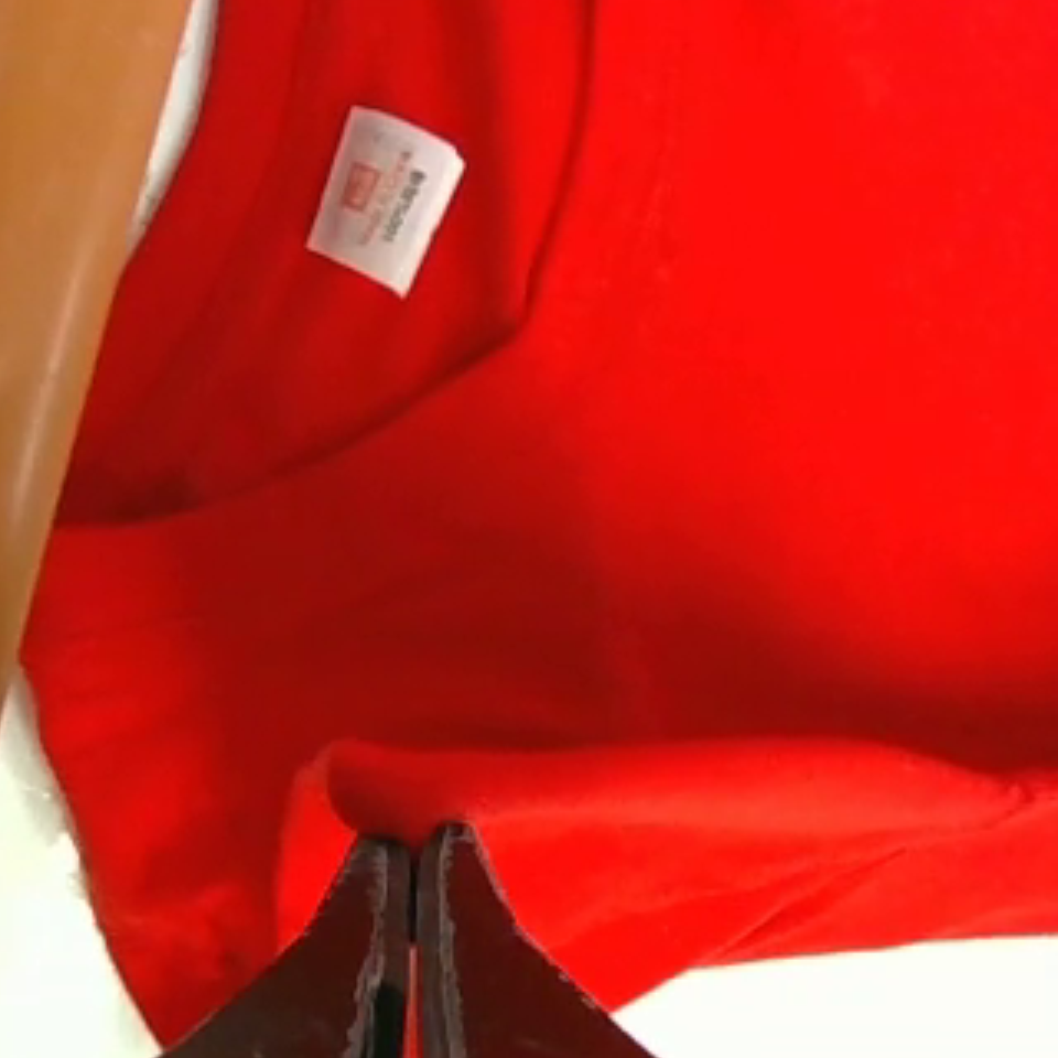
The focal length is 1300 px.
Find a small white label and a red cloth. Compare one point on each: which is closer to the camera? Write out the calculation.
Small white label: at (398, 173), depth ~ 21.9 cm
Red cloth: at (884, 490), depth ~ 31.0 cm
Comparison: 21.9 < 31.0
Answer: small white label
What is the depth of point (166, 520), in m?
0.23
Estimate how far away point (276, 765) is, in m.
0.26
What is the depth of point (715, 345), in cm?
27.4
